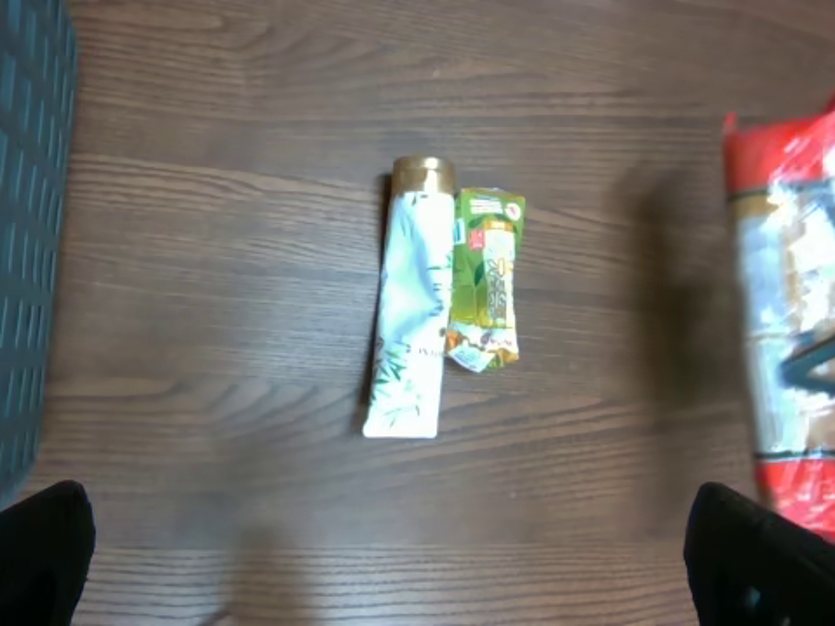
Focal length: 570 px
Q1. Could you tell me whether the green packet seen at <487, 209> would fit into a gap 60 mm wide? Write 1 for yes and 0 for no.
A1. 1

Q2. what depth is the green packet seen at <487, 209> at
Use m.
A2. Estimated at 0.431 m.

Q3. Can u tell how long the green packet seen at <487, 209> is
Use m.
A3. My estimate is 0.139 m.

